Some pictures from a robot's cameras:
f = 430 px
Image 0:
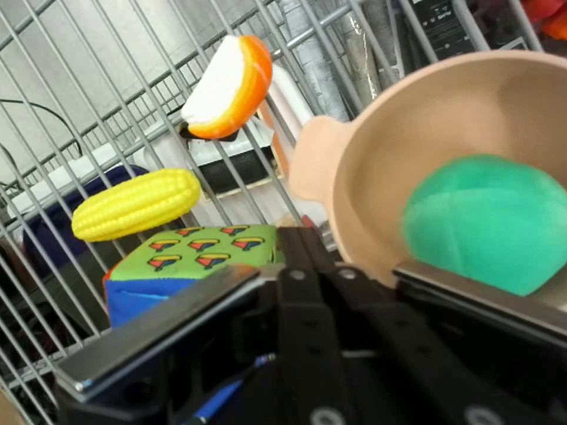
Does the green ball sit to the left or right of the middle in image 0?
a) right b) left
a
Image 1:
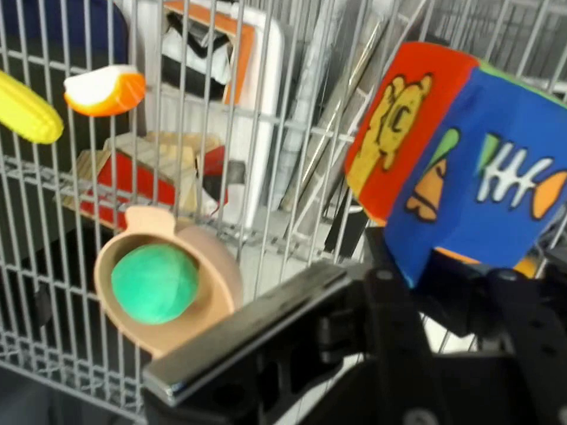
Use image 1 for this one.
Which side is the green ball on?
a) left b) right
a
